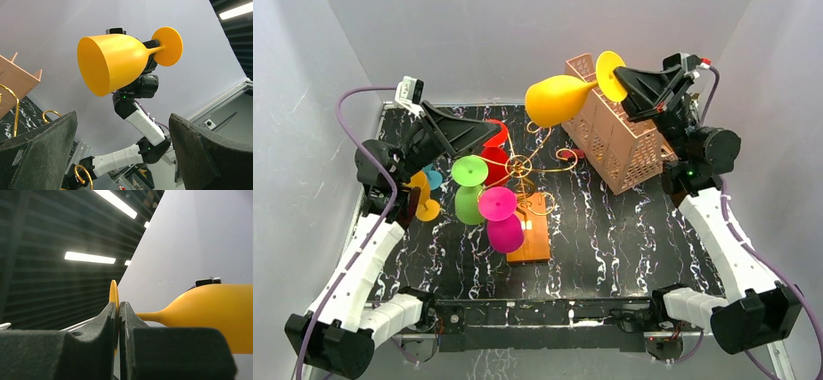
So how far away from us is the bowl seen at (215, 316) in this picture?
about 14.5 centimetres
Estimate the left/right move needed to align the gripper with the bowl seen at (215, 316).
right: 9.1 centimetres
